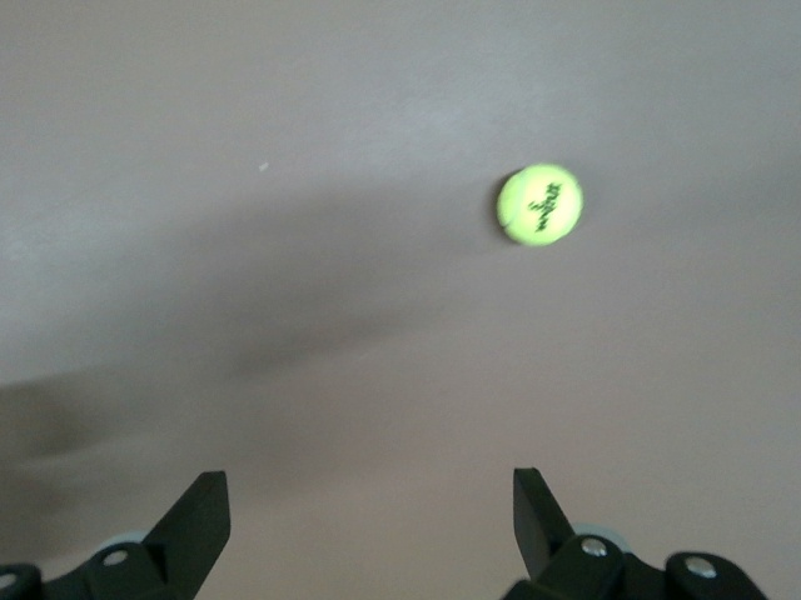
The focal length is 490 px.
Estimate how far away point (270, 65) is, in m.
0.41
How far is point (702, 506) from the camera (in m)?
0.55
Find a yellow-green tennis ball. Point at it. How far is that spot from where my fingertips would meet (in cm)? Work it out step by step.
Where the fingertips would meet: pixel (371, 478), depth ≈ 16.4 cm
Yellow-green tennis ball: pixel (541, 196), depth ≈ 39.0 cm
Ahead = object depth − fingertip depth = 39.0 − 16.4 = 22.6 cm
Right of the fingertips ≈ 12.2 cm
Down from the fingertips ≈ -14.5 cm
Straight-line distance = √(ahead² + right² + down²) = √(22.6² + 12.2² + (-14.5)²) = 29.5 cm
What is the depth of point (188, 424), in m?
0.49
